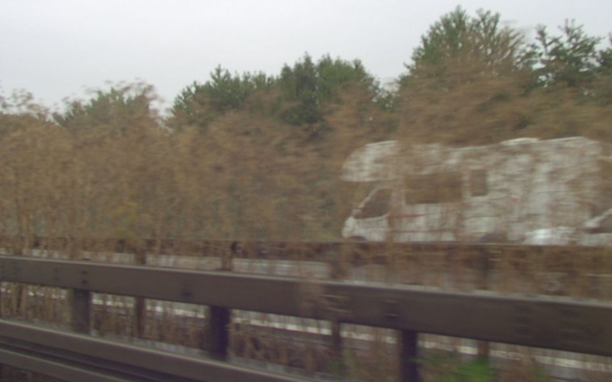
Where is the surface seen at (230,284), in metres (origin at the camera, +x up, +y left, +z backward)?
(-0.84, 0.70, -6.35)

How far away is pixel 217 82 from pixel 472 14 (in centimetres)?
4260

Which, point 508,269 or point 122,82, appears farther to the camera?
point 122,82

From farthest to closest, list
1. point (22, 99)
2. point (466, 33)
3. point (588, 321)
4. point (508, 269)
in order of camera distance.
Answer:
point (22, 99)
point (508, 269)
point (466, 33)
point (588, 321)

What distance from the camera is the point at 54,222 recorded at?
21.8 feet

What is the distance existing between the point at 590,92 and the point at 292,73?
717 inches

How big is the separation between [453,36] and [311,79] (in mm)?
37367

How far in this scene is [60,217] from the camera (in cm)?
618

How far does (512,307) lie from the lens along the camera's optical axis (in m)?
2.67

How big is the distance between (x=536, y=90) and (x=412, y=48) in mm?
674

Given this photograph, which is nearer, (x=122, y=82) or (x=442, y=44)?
(x=442, y=44)

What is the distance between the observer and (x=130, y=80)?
5.60 metres

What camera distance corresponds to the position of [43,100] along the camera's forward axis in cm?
646

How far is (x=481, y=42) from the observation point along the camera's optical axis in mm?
3594

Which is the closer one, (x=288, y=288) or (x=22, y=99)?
(x=288, y=288)

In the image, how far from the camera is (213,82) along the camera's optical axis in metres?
44.9

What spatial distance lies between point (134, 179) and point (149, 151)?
0.31 meters

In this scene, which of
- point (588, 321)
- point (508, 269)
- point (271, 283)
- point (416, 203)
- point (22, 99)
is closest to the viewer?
point (588, 321)

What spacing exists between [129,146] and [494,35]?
3249 mm

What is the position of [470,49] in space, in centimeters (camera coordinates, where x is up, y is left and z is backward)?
(67, -80, -345)

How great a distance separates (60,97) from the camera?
599cm

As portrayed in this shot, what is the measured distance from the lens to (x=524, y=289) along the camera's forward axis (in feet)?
10.3

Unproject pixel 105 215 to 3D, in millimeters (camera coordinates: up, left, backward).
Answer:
(-221, 1834, -6226)
